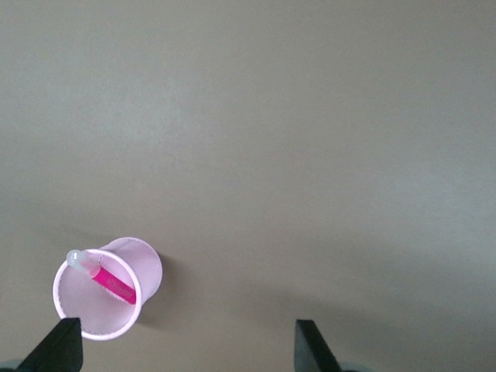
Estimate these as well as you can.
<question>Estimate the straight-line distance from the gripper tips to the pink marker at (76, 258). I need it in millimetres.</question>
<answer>200 mm.</answer>
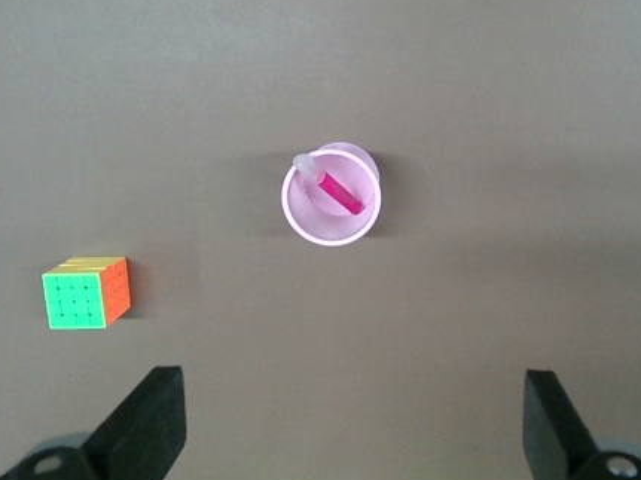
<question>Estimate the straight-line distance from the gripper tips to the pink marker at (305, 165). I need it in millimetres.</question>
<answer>356 mm.</answer>
